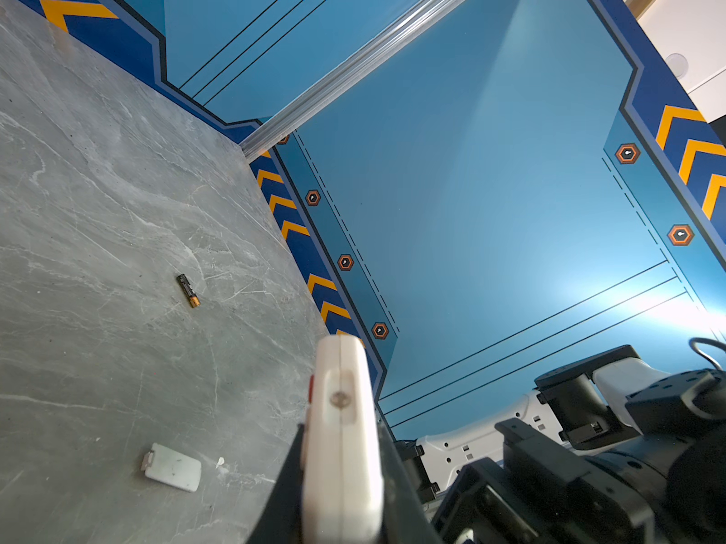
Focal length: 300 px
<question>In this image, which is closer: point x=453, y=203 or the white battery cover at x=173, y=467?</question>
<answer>the white battery cover at x=173, y=467</answer>
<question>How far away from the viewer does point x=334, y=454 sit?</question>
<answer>6 cm</answer>
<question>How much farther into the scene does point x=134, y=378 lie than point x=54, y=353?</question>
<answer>5 cm</answer>
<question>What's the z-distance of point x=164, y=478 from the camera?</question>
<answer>25 cm</answer>
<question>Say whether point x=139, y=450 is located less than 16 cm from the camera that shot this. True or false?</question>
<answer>false</answer>
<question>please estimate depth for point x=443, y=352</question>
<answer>80 cm</answer>
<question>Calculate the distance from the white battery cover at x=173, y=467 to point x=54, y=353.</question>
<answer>13 cm</answer>
